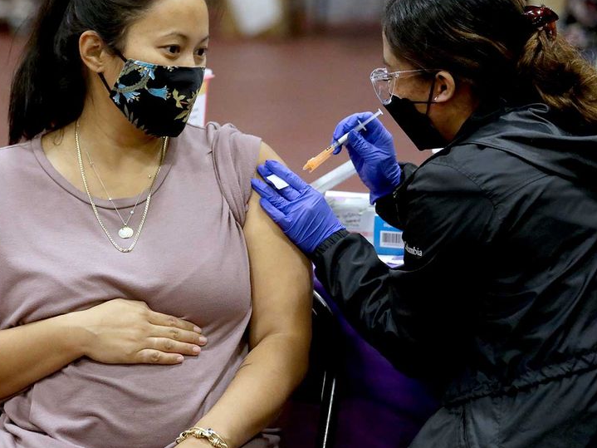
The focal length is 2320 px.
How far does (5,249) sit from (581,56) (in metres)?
1.01

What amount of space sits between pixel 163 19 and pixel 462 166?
0.77m

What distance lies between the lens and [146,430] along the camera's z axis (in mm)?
3840

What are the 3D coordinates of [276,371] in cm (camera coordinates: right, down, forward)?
(-4, 25, 396)

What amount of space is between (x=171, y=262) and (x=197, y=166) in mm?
304

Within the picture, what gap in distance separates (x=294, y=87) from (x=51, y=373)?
10126mm

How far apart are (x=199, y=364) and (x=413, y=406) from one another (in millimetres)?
542

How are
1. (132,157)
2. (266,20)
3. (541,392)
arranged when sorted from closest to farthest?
(541,392) → (132,157) → (266,20)

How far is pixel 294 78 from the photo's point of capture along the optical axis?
1458cm

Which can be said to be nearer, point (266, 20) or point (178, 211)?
point (178, 211)

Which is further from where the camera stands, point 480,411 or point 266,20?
point 266,20

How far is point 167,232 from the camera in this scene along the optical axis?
403 cm

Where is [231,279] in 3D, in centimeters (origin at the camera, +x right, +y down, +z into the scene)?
(-12, 10, 400)

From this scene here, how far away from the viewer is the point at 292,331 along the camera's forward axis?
4039mm

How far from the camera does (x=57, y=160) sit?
418cm

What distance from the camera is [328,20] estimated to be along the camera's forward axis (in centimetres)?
1894

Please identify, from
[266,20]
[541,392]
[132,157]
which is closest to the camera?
[541,392]

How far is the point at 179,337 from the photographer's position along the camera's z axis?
3.92 meters

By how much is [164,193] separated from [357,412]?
2.17ft

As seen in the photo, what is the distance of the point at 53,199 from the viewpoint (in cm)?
405

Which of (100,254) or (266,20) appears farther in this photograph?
(266,20)

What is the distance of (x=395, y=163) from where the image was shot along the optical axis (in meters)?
4.38

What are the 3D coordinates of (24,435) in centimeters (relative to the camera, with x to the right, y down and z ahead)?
(-45, 35, 382)
